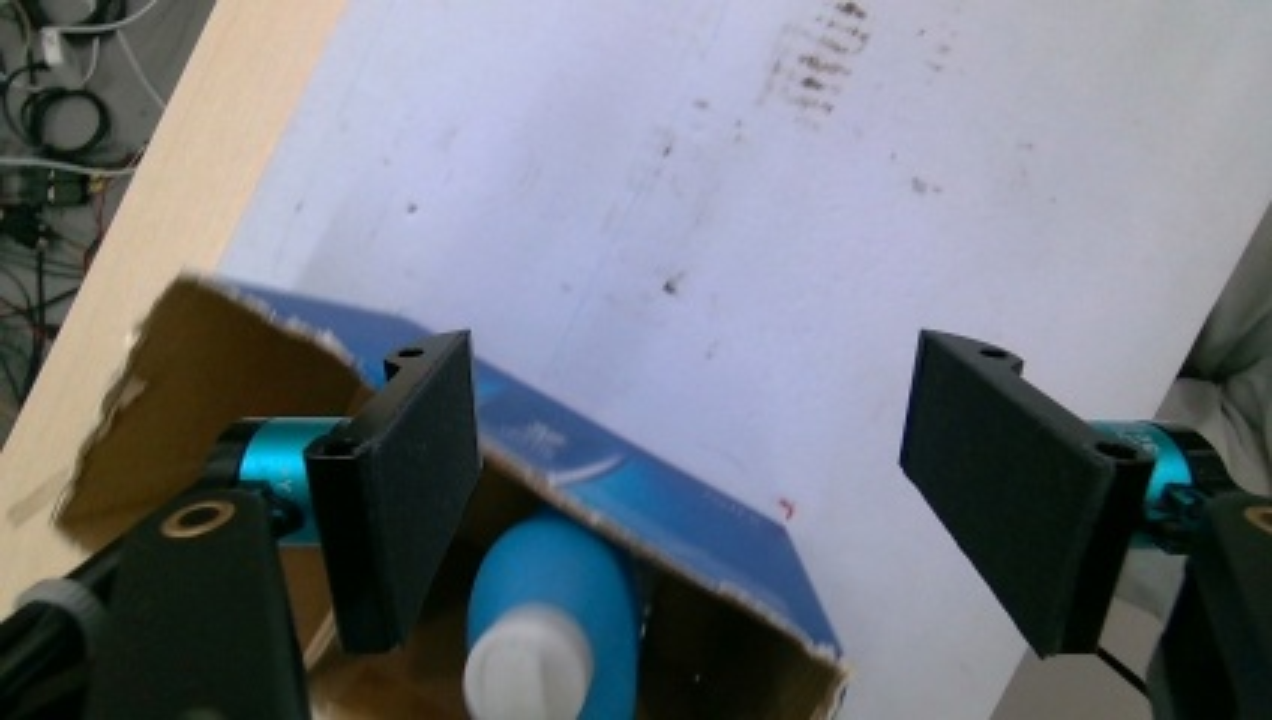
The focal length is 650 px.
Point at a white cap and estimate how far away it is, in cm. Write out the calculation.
Pixel: (526, 670)
Endpoints: (469, 661), (592, 661)
Size in pixels = 592 - 469 = 123 px
True size ~ 3.1 cm
Depth = focal length * true size / size in pixels = 650 * 3.1 / 123 = 16.4 cm
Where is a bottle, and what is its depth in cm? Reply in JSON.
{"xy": [553, 607], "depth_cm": 17.5}
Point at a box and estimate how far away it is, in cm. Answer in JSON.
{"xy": [244, 352], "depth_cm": 26.3}
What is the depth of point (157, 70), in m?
1.114
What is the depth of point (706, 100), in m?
0.359
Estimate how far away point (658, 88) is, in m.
0.362
